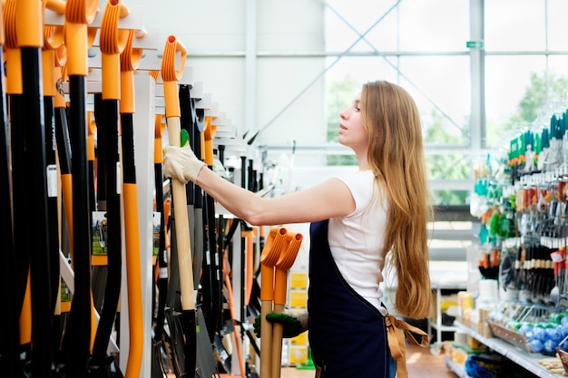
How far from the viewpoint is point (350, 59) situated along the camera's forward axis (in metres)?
11.0

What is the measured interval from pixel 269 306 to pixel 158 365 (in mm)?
454

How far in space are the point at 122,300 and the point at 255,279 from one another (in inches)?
118

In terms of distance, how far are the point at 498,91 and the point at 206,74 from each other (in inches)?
169

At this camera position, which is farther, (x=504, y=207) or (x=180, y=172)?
(x=504, y=207)

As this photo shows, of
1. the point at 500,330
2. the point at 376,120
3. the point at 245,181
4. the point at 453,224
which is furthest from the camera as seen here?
the point at 453,224

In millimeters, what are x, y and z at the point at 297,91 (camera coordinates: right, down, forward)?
(194, -1446, 10820)

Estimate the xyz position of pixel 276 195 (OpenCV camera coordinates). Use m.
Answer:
(-0.06, 0.05, 5.37)

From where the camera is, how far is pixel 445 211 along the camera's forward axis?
33.4 ft

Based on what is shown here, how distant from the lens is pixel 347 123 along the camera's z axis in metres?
2.25

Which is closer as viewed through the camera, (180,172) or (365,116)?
(180,172)

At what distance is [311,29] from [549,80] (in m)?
3.54

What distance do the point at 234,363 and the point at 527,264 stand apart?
7.44 ft

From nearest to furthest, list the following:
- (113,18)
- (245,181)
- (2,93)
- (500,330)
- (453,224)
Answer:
(2,93), (113,18), (245,181), (500,330), (453,224)

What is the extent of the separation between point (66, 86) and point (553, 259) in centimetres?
337

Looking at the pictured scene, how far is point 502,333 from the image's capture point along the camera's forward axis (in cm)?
528

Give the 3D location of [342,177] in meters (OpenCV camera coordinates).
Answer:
(0.17, -0.03, 2.14)

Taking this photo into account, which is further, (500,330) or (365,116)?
(500,330)

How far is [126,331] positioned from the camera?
168 centimetres

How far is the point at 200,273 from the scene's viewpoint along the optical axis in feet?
8.40

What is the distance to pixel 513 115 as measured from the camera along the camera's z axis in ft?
34.9

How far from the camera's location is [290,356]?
25.3ft

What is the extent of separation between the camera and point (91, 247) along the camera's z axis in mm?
1703
